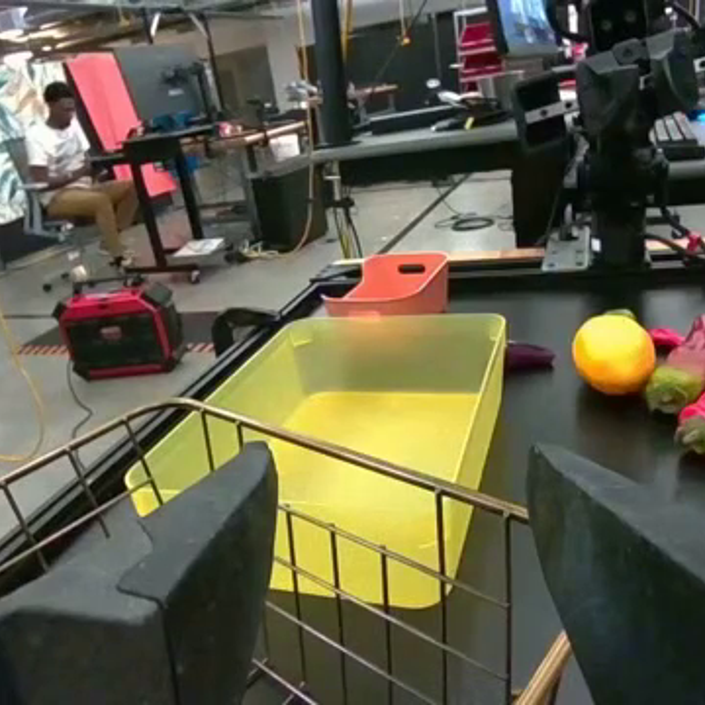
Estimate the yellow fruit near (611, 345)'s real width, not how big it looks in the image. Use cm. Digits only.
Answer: 6.1
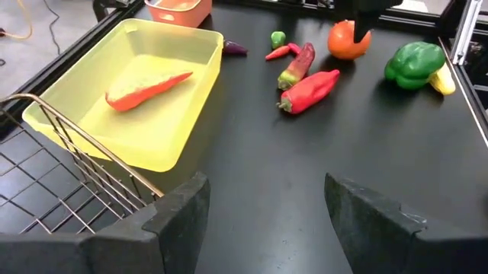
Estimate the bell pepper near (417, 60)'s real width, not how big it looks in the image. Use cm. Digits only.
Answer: 8.4
